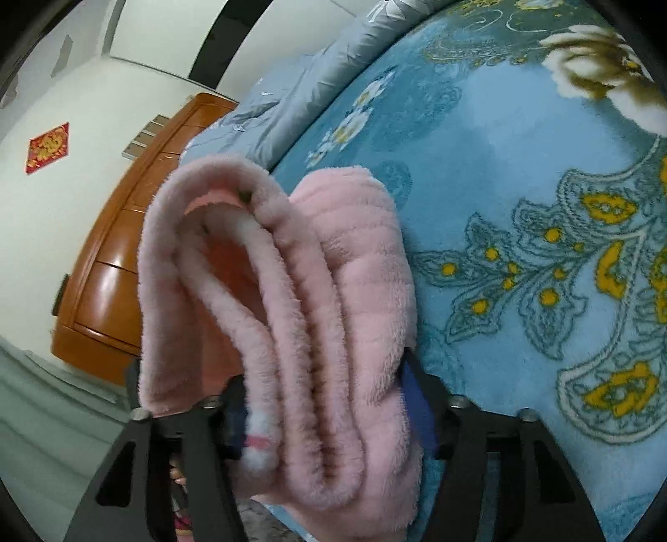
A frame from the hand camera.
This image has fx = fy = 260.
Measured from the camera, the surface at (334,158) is 13 inches away.
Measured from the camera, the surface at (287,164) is 22 inches away.
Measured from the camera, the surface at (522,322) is 3 inches away.
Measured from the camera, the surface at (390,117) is 9 inches away.
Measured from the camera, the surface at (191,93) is 51 inches away.
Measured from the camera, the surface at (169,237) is 3 inches away.
